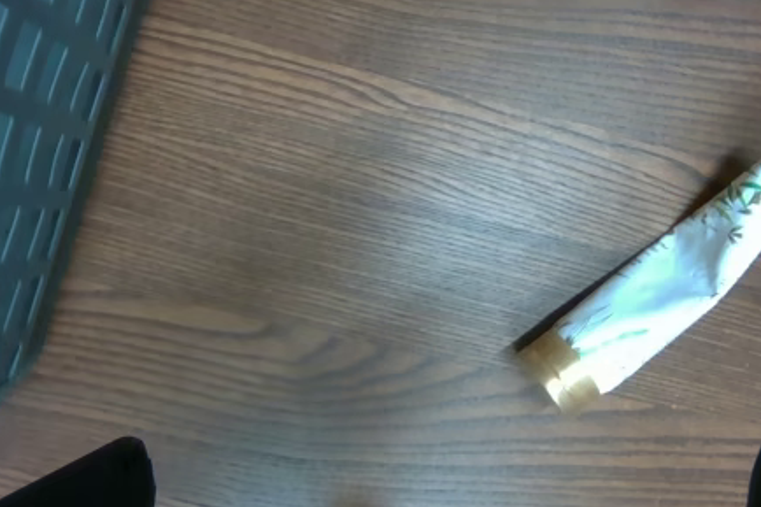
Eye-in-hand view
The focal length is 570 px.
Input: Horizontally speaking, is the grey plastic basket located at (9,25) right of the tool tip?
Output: no
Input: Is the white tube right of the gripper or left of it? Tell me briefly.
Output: Easy: right.
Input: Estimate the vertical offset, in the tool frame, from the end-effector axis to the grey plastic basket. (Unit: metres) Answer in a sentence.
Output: Moving 0.062 m up aligns it.
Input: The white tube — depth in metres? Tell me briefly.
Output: 0.342 m from the camera.
